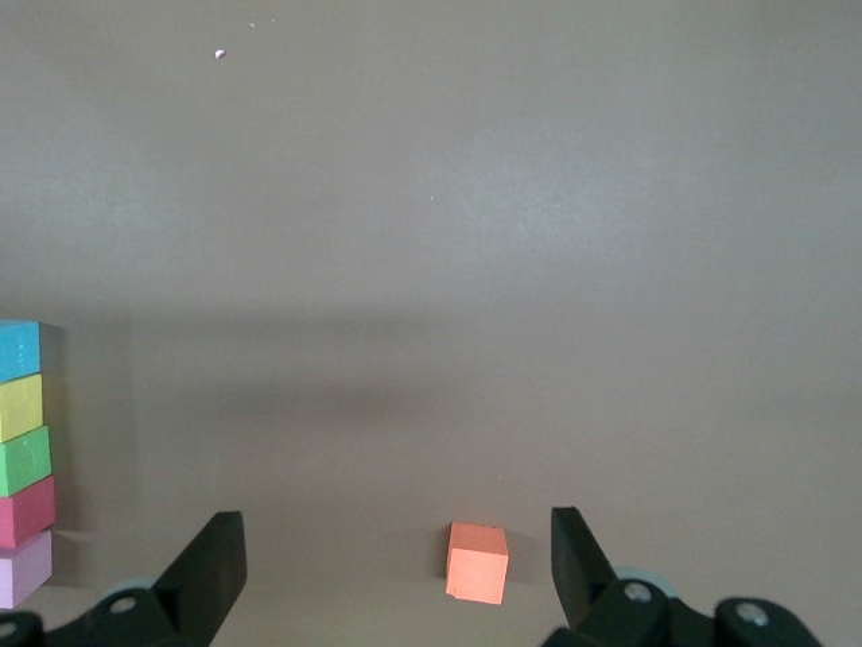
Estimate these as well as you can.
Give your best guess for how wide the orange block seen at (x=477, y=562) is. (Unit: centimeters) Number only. 6.4
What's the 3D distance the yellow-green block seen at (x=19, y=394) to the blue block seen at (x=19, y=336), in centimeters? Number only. 6.4
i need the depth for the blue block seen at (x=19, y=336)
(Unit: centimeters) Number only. 56.6
